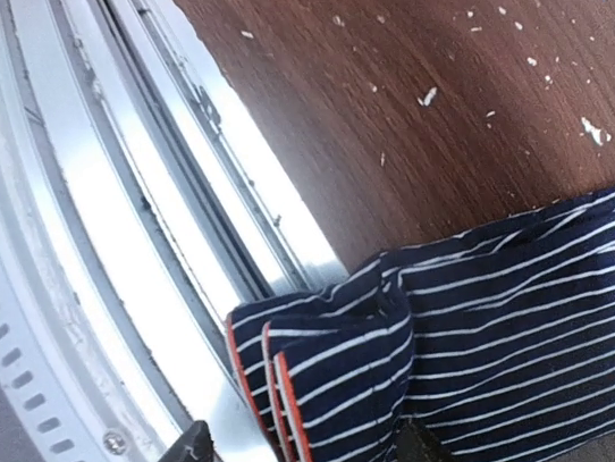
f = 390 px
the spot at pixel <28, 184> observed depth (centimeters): 13
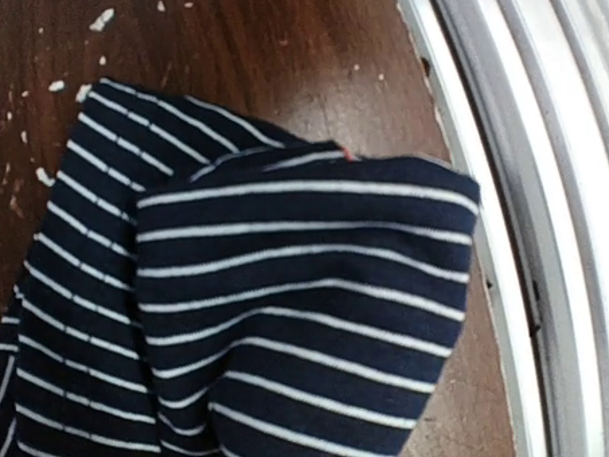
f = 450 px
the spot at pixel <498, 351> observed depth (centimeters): 13
